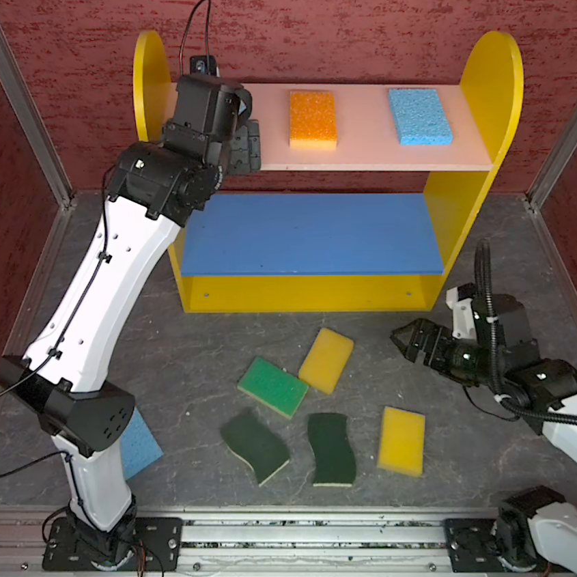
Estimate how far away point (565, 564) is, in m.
0.603
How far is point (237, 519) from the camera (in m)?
0.794
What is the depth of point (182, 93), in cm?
50.2
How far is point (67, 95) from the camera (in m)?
1.068
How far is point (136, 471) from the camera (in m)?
0.826
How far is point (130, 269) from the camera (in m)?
0.465
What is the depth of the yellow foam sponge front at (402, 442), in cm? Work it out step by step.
True span ≈ 10.2 cm
Endpoints: (399, 473), (406, 411)
Span in the image = sqrt((406 - 399)^2 + (473 - 411)^2) = 62 px
Focal length ≈ 490 px
Depth = focal length * true span / span in the image = 490 * 10.2 / 62 = 80.6 cm
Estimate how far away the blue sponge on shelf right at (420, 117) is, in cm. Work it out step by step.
True span ≈ 8.3 cm
Endpoints: (393, 117), (447, 117)
Span in the image = 447 - 393 = 54 px
Depth = focal length * true span / span in the image = 490 * 8.3 / 54 = 75.3 cm
